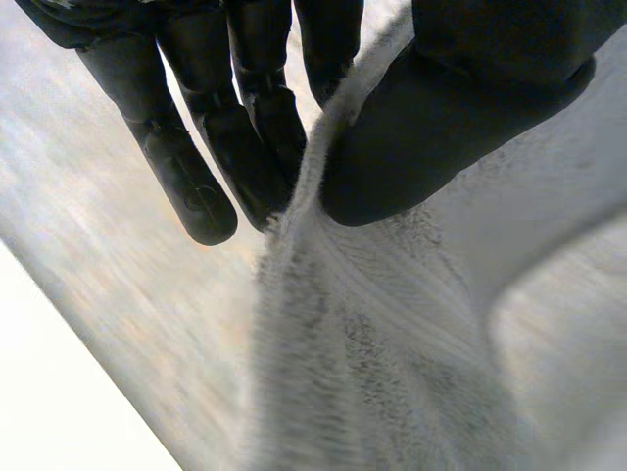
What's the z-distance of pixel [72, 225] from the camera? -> 60 cm
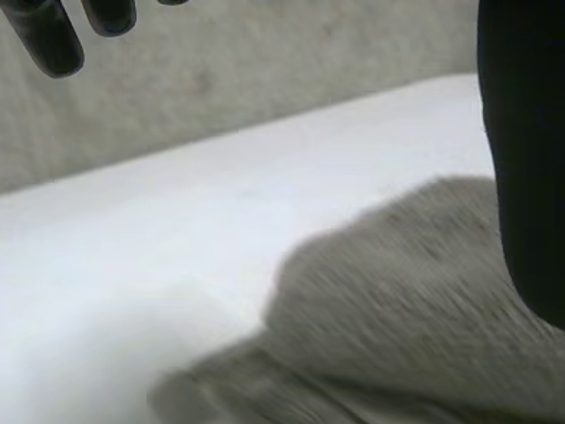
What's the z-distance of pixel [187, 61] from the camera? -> 69 cm
